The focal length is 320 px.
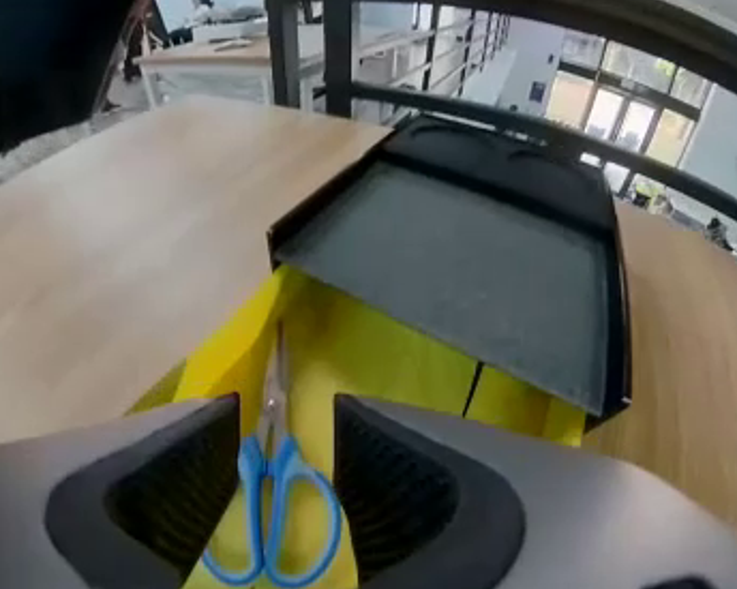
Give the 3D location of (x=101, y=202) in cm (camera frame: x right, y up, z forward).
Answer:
(-30.7, 10.0, 28.3)

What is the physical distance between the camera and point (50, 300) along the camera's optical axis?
0.19 meters

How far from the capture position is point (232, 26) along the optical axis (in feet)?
3.39

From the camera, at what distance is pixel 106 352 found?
18.1cm

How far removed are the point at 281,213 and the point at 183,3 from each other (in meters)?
7.10

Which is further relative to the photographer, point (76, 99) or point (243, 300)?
point (243, 300)

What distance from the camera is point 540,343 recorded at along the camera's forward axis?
0.537 ft

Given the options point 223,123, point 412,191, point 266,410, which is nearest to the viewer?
point 266,410

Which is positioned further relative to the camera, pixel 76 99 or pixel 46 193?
pixel 46 193

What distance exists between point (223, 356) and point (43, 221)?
337mm

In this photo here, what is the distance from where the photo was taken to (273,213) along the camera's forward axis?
0.30 m

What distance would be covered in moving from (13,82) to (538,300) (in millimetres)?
258

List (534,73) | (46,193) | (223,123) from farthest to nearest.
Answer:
(534,73) > (223,123) > (46,193)

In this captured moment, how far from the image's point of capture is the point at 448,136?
0.889 feet

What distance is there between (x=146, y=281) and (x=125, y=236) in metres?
0.08

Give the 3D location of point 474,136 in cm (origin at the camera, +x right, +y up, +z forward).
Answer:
(10.2, 13.9, 27.5)

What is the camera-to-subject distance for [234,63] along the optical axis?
0.84 meters

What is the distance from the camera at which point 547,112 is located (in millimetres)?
5918

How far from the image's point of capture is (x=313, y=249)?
0.18 metres

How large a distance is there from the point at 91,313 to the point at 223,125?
0.38m

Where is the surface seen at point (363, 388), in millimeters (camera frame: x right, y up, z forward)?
(-2, -57, 198)

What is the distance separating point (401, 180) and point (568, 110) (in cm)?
762.6

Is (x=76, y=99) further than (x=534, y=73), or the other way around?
(x=534, y=73)
